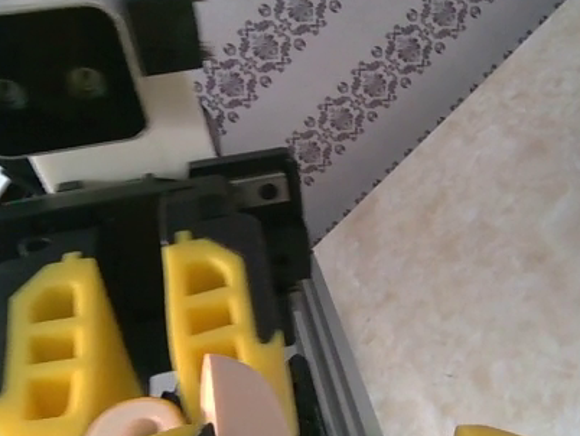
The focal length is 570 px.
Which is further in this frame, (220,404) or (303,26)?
(303,26)

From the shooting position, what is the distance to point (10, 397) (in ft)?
0.41

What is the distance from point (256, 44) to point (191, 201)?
1.828ft

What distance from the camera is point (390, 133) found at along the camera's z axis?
2.480 feet

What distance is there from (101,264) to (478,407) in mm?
346

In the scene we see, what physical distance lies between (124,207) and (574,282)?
1.198 feet

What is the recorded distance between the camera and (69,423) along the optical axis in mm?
119

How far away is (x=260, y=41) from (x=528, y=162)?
1.108 ft

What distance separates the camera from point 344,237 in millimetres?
701

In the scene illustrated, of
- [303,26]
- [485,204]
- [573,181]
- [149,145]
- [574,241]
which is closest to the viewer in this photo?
[149,145]

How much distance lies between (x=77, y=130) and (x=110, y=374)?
6.0cm

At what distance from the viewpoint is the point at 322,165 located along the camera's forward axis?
0.76m

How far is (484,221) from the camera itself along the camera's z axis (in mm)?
529

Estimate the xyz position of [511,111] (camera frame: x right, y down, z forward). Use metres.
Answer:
(0.237, -0.114, 0.595)

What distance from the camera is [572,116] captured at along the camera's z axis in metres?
0.52

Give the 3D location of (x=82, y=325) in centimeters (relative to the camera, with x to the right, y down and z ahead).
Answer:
(-4.8, 2.5, 13.5)

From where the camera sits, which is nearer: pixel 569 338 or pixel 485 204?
pixel 569 338

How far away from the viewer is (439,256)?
54.7cm

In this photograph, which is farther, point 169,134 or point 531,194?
point 531,194

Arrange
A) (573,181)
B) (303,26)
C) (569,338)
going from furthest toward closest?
(303,26)
(573,181)
(569,338)

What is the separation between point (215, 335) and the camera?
13.1 cm

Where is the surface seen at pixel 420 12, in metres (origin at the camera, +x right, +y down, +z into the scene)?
(0.160, -0.250, 0.688)

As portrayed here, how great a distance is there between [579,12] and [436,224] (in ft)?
0.94
